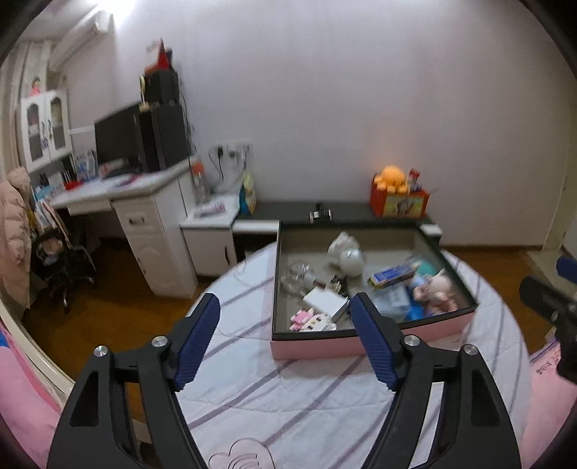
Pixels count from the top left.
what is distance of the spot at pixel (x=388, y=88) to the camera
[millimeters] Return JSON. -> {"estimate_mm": 980}
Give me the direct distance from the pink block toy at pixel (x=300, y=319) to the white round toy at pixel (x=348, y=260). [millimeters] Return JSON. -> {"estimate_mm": 125}
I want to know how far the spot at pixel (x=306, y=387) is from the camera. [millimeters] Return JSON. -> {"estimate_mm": 205}
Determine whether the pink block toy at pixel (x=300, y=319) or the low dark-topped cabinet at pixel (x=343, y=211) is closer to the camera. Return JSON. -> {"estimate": "pink block toy"}
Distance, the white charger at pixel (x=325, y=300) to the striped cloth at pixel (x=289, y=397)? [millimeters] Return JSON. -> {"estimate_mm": 136}
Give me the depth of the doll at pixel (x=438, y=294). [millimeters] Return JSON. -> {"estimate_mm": 238}
